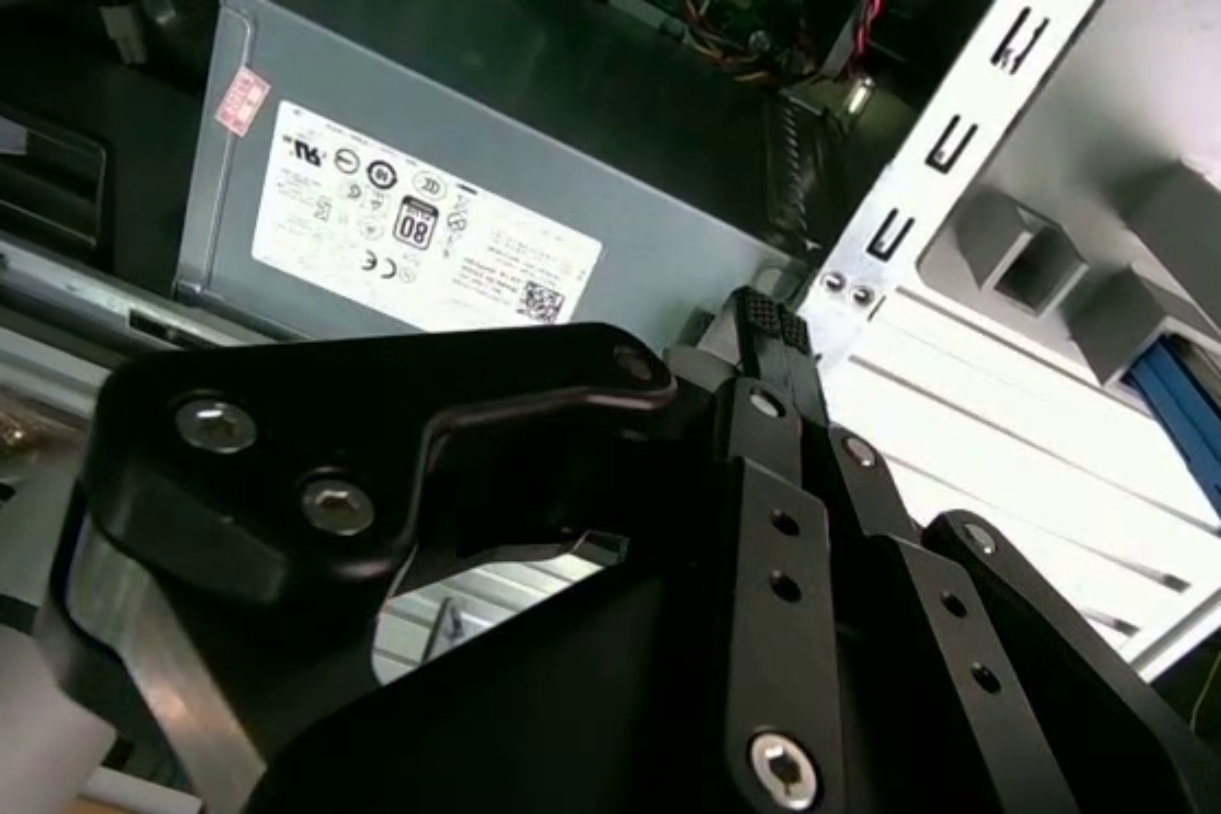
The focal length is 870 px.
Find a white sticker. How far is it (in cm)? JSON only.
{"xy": [367, 222], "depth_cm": 20.6}
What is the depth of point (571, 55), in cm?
24.3
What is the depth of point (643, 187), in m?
0.197
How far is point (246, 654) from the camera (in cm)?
6.8
